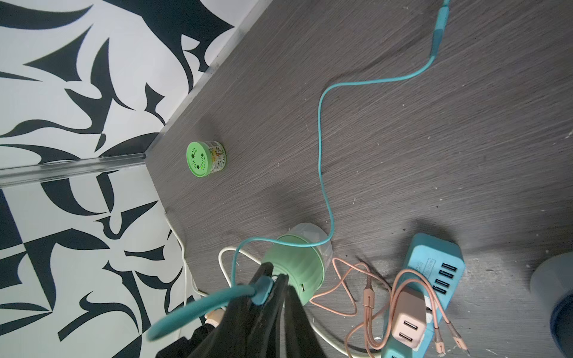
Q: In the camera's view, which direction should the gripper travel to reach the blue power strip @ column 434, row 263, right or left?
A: Right.
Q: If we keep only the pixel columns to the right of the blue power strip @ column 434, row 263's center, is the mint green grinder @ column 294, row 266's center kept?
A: No.
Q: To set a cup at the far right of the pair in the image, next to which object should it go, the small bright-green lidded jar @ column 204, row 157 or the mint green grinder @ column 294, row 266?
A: The mint green grinder.
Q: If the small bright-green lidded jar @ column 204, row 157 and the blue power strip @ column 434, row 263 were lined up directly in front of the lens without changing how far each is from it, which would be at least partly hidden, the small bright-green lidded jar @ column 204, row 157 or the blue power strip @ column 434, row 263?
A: The small bright-green lidded jar.
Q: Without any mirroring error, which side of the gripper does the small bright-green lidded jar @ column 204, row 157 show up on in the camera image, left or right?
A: Left.
